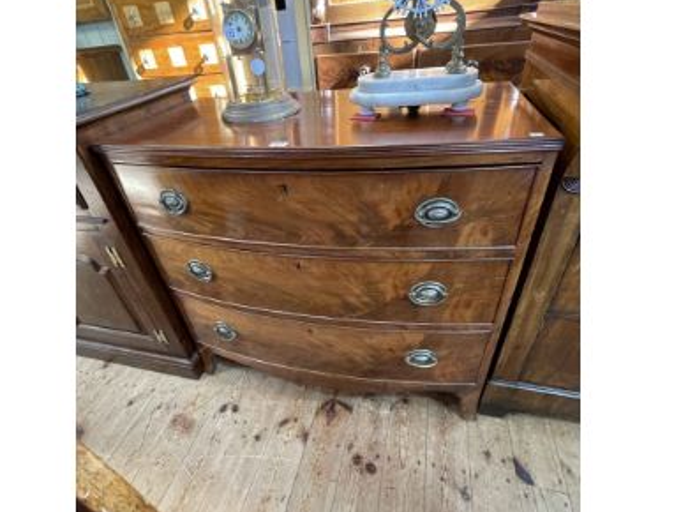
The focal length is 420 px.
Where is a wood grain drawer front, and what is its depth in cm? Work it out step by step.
Pixel: (334, 207)
Edges: (129, 200), (524, 207)
Span in the image = sqrt((524 - 129)^2 + (207 - 200)^2) = 395 px
Real span: about 82.0 cm
Distance from the camera = focal length * real span / span in the image = 420 * 82.0 / 395 = 87.2 cm
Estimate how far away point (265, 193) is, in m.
0.881
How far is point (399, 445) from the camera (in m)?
1.187
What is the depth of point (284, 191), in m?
0.866
